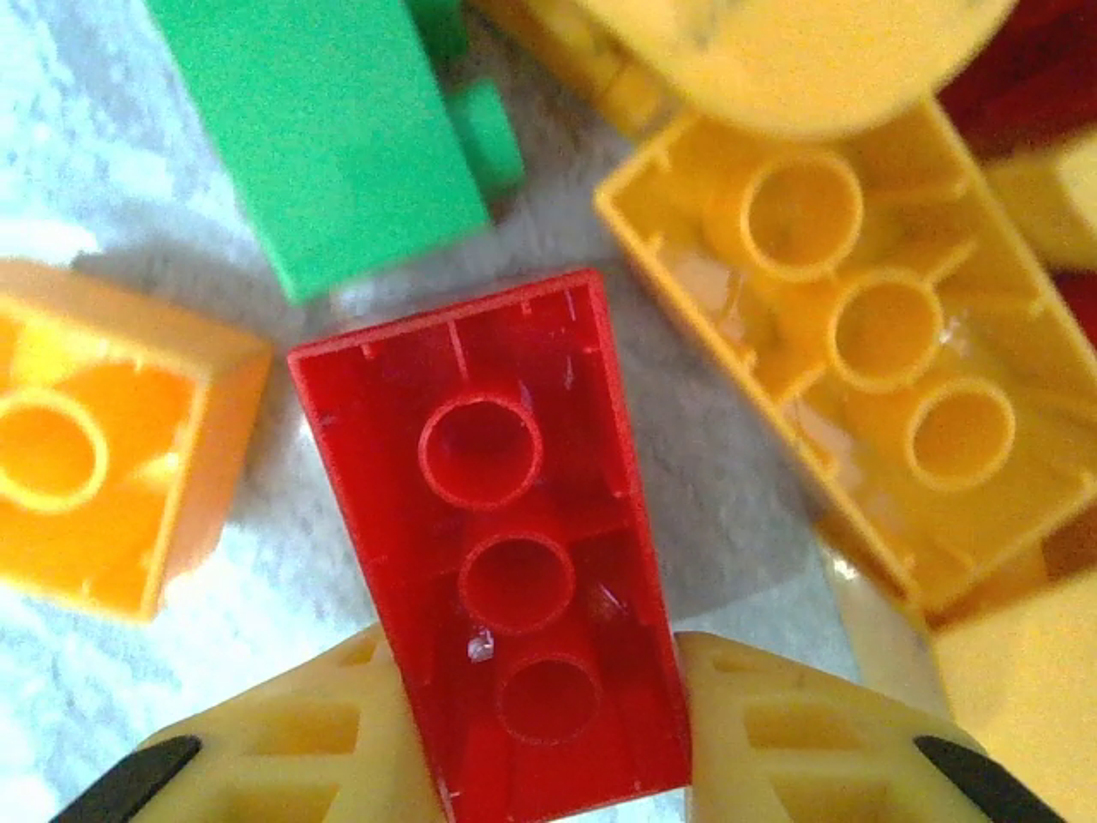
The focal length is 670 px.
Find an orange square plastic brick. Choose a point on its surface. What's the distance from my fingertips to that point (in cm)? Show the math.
Where the fingertips would meet: pixel (558, 665), depth ≈ 9.3 cm
Orange square plastic brick: pixel (131, 393), depth ≈ 7.8 cm
Forward = object depth − fingertip depth = 7.8 − 9.3 = -1.5 cm
Right of the fingertips ≈ -5.0 cm
Down from the fingertips ≈ -3.8 cm
Distance = √(forward² + right² + down²) = √((-1.5)² + (-5.0)² + (-3.8)²) = 6.5 cm
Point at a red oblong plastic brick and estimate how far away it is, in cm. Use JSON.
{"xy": [470, 420], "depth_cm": 7.9}
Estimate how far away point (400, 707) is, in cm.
7.0
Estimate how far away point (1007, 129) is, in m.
0.068
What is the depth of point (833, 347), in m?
0.073
